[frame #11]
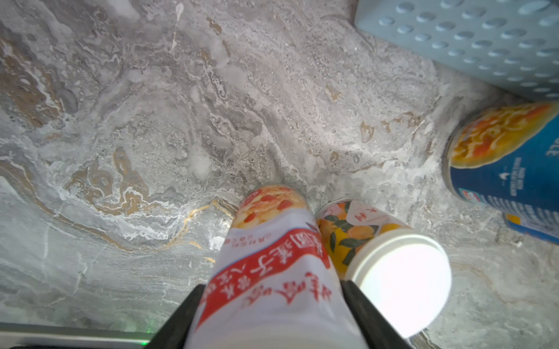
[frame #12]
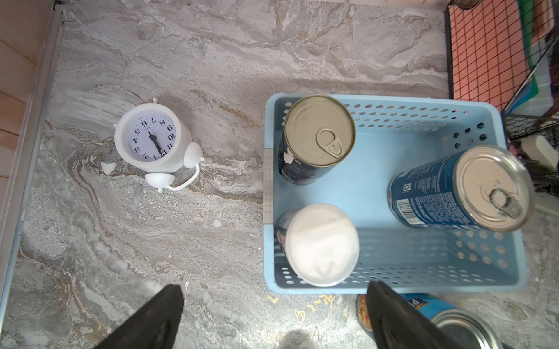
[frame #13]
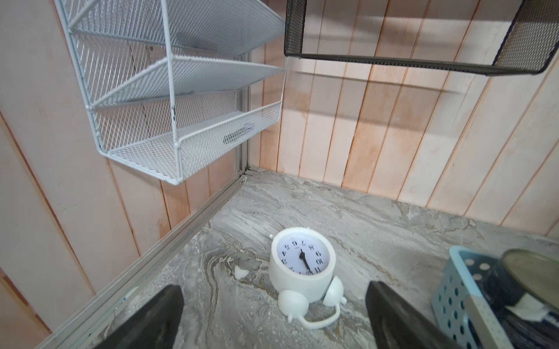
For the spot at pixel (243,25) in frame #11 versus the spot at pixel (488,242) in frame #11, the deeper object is the spot at pixel (488,242) in frame #11.
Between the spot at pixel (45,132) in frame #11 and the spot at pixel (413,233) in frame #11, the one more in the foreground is the spot at pixel (413,233) in frame #11.
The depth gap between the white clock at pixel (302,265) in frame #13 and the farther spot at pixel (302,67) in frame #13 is 20.5 centimetres.
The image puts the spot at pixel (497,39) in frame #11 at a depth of 11.6 centimetres.
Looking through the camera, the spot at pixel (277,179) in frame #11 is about 16.2 centimetres away.
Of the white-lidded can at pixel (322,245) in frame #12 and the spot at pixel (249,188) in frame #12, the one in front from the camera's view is the white-lidded can at pixel (322,245) in frame #12.
